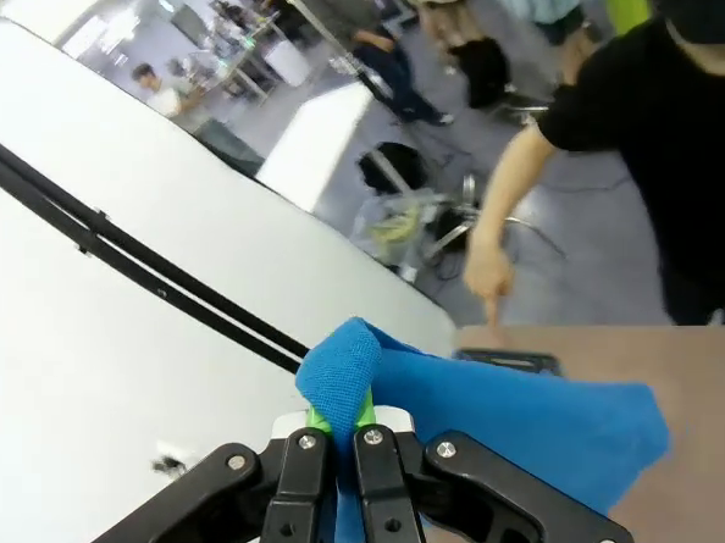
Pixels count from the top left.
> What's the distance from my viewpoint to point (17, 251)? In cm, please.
Point (17, 251) sits 60.4 centimeters from the camera.
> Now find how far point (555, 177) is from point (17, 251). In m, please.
Between point (17, 251) and point (555, 177), the distance is 2.359 meters.
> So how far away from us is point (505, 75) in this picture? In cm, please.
In camera coordinates, point (505, 75) has a depth of 276.8 centimeters.
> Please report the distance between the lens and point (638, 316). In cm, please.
The distance from the camera to point (638, 316) is 156.9 centimeters.
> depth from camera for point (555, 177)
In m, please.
Looking through the camera, point (555, 177) is about 2.223 meters away.
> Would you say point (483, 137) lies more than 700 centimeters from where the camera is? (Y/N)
N
